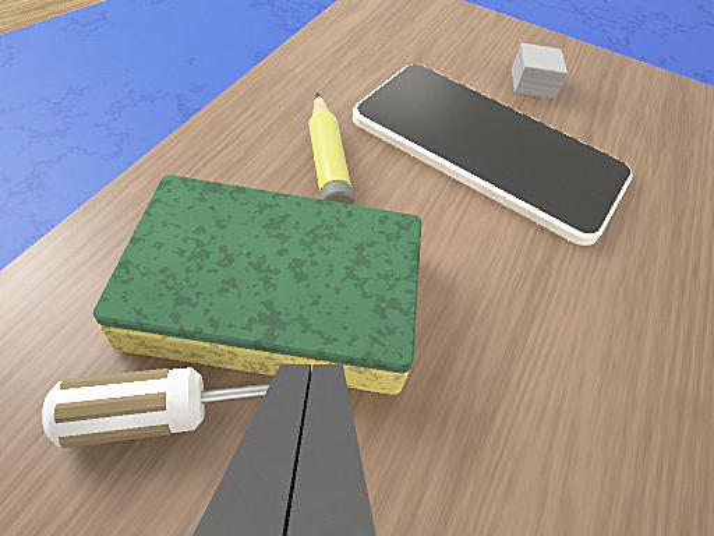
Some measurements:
How far off is the marker at pixel x=329, y=155 from whoever took this picture?
Answer: 25.4 cm.
Determine whether the sponge at pixel x=267, y=284 is positioned farther from the camera than the block at pixel x=538, y=71.
Answer: No.
If I'm looking through this camera, how far away is the spot at x=377, y=314?
Answer: 18.9 cm.
Find the distance between the phone at pixel x=498, y=151 and the camera.
Answer: 28.2 cm.
Distance of the screwdriver at pixel x=131, y=405 relative to the marker at pixel x=329, y=155?
Answer: 14.8 cm.
Compare the depth of the spot at x=63, y=321 and the screwdriver at pixel x=131, y=405; which is closer to the camera?
Answer: The screwdriver at pixel x=131, y=405.
Distance of the spot at x=490, y=235 from the lens?
Answer: 25.5 cm.
16 cm: is the spot at x=690, y=145 farther than that from the camera?
Answer: Yes.
